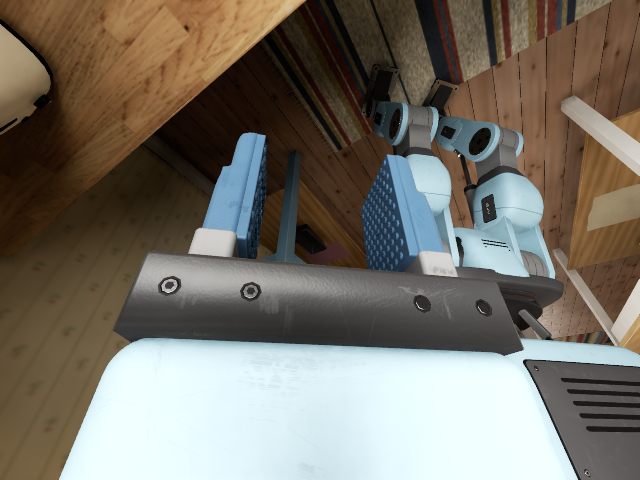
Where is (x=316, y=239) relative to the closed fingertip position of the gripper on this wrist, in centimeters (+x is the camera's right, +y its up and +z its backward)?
(-2.3, -2.6, -162.3)

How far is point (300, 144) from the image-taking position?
1.538m

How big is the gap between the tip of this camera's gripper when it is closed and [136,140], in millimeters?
560

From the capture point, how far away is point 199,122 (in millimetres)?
1436

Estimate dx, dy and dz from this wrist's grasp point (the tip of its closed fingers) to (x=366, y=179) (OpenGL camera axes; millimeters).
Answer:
(300, 361, -1605)

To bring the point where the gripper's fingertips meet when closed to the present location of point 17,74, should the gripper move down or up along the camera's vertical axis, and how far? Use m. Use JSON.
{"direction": "up", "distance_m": 0.202}

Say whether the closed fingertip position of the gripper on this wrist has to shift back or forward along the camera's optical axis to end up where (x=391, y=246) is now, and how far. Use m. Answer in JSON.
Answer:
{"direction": "back", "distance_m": 0.027}

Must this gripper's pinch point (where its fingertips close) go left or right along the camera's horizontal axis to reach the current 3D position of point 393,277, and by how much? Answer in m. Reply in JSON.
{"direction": "right", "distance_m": 0.020}

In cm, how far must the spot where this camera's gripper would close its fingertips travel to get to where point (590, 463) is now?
51.1

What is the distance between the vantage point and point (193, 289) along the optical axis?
0.061 metres

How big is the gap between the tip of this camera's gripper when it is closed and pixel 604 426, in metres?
0.549

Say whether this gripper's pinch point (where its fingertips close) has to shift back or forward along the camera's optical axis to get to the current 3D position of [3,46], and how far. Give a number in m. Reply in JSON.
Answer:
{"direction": "forward", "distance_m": 0.238}

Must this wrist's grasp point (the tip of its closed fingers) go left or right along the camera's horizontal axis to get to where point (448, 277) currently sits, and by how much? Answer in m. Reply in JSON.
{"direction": "right", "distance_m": 0.036}

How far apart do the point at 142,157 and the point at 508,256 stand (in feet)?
5.344

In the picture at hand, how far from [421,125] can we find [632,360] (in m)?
0.706

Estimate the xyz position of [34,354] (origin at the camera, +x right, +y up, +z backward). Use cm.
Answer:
(-88.2, -35.4, -82.9)

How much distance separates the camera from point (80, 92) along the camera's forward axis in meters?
0.455

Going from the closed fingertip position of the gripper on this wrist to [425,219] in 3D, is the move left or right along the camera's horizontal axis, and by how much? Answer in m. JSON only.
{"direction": "right", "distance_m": 0.038}

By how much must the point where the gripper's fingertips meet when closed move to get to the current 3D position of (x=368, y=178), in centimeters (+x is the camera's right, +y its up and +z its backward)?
(31.2, 36.6, -159.9)

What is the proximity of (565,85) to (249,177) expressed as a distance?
1.851m
